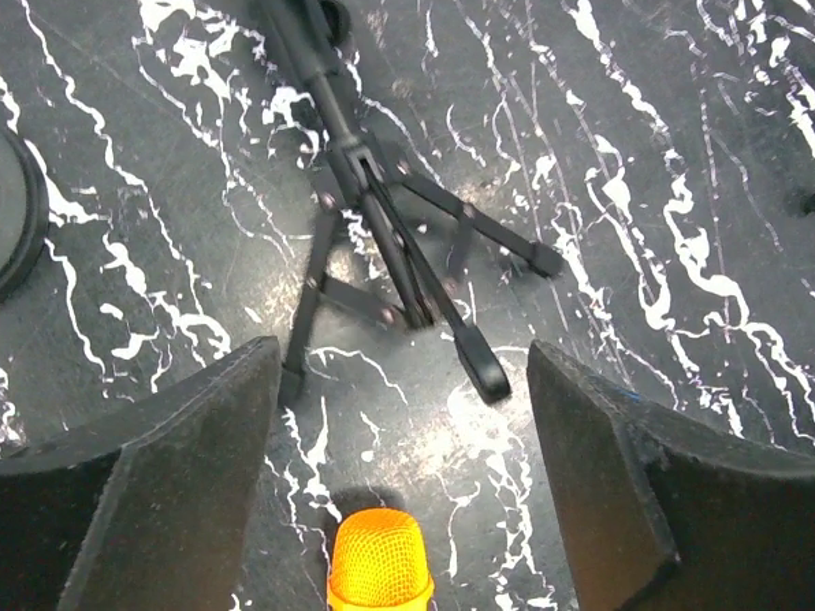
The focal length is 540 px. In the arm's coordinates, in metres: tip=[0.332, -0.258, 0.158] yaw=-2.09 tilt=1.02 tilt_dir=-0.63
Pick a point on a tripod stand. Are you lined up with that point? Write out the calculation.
Tripod stand: pixel (302, 23)
Where the gripper would land if it went straight down: (358, 356)
Offset right in the image ≈ -0.033 m
Offset up in the image ≈ 0.138 m
Image right, in the arm's axes = (cos(yaw), sin(yaw)) = (cos(-2.09), sin(-2.09)) = (-0.496, -0.868)
Image up, in the arm's axes = (-sin(yaw), cos(yaw)) = (0.868, -0.496)
Move = offset right × image right + offset up × image up = -0.033 × (-0.496, -0.868) + 0.138 × (0.868, -0.496) = (0.136, -0.040) m
New position = tip + move = (0.332, -0.258) + (0.136, -0.040) = (0.468, -0.298) m
Distance to move = √(0.136² + (-0.040)²) = 0.142 m
Lined up (within 0.02 m)? 0.142 ≥ 0.02, so no
